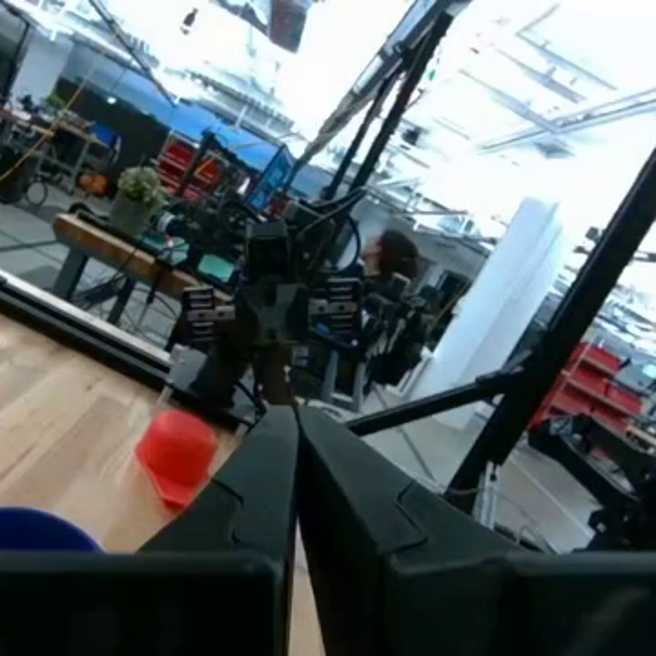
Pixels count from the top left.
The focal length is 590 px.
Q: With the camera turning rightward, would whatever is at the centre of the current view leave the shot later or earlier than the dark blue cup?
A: Later
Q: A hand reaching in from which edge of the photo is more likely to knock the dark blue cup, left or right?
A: Left
